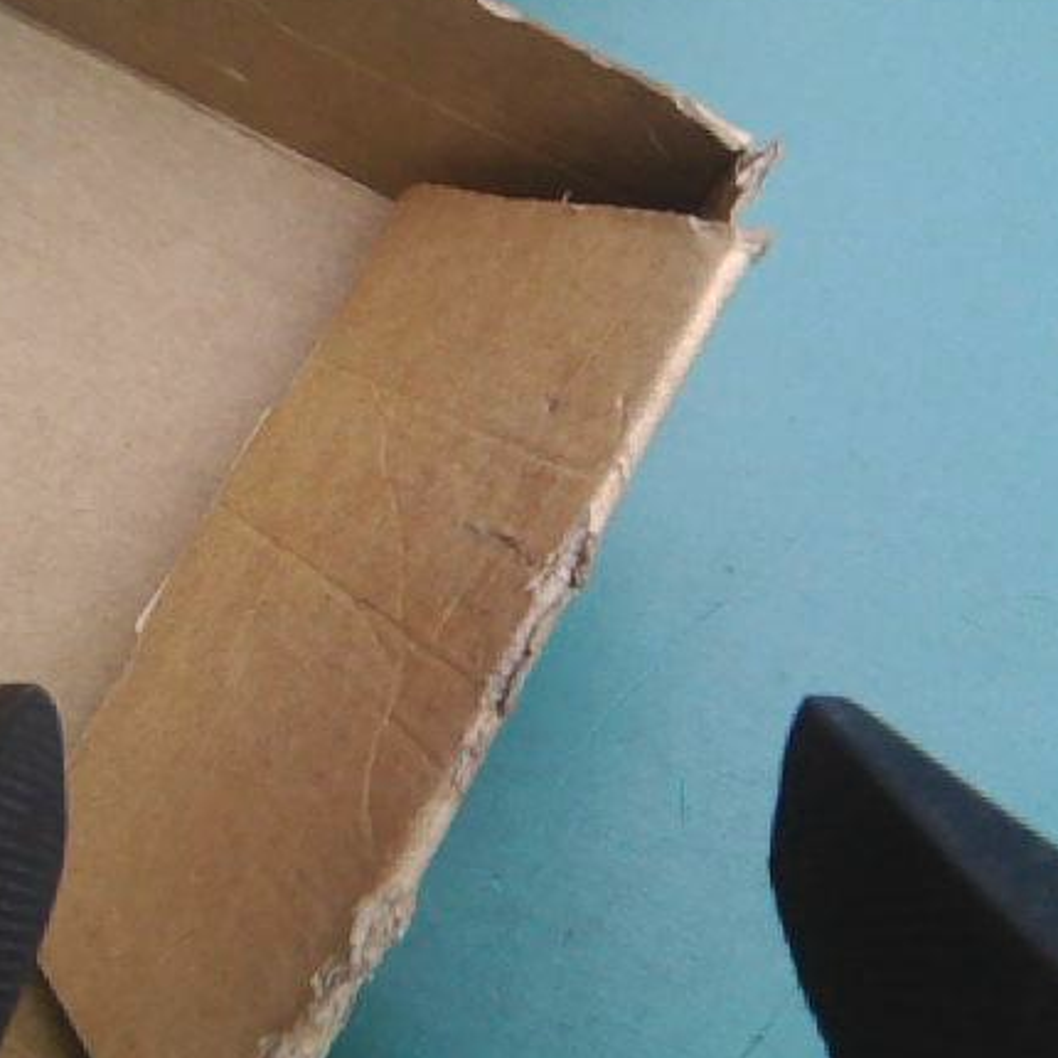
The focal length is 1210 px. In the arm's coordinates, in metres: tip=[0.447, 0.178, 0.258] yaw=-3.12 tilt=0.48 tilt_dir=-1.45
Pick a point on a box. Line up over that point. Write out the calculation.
Box: at (173, 323)
Spot straight below the gripper: (446, 676)
Offset right in the picture ≈ -0.066 m
Offset up in the picture ≈ 0.082 m
Picture right, in the arm's axes = (cos(yaw), sin(yaw)) = (cos(-3.12), sin(-3.12)) = (-1.000, -0.022)
Picture up, in the arm's axes = (-sin(yaw), cos(yaw)) = (0.022, -1.000)
Move = offset right × picture right + offset up × picture up = -0.066 × (-1.000, -0.022) + 0.082 × (0.022, -1.000) = (0.068, -0.081) m
New position = tip + move = (0.447, 0.178) + (0.068, -0.081) = (0.515, 0.097) m
Distance to move = √(0.068² + (-0.081)²) = 0.106 m
Lined up before moving (within 0.02 m)? 0.106 ≥ 0.02, so no
